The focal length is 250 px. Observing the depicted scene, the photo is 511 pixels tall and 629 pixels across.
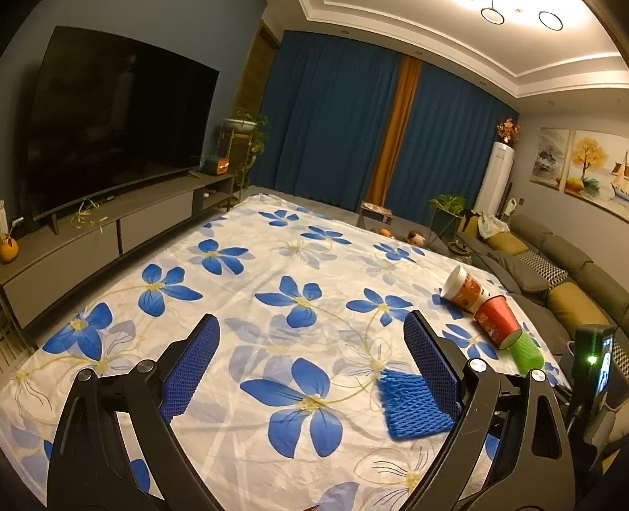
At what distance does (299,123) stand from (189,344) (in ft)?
11.333

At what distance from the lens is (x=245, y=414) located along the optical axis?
0.165 meters

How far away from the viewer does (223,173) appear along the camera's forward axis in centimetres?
196.8

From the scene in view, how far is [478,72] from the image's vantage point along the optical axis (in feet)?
6.336

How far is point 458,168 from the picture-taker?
2.913 meters

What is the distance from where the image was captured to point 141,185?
1270 millimetres

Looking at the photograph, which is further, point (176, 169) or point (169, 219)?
point (176, 169)

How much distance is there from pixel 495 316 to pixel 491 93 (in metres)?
3.832

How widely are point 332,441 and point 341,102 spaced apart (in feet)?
11.356

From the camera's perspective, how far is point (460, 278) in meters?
0.385

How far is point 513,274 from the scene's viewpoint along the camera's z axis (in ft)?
4.882

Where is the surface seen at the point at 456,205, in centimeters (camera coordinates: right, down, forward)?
(91.0, -31.4, 135.8)

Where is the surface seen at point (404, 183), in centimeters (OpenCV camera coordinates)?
(126.0, -99.1, 315.5)

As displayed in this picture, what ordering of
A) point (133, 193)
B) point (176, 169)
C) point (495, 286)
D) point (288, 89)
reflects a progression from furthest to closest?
point (288, 89)
point (176, 169)
point (133, 193)
point (495, 286)

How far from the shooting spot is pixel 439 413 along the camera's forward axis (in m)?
0.186

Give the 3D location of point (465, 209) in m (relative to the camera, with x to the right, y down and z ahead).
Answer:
(1.820, -0.536, 2.515)

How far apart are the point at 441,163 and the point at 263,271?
3.439m

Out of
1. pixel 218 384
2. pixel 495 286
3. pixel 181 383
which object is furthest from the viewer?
pixel 495 286

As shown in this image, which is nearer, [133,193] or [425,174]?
[133,193]

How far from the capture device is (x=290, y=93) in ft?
9.288

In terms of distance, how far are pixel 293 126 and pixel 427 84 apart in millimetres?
1996

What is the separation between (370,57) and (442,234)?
2.813 metres

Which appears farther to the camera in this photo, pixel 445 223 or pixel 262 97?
pixel 262 97
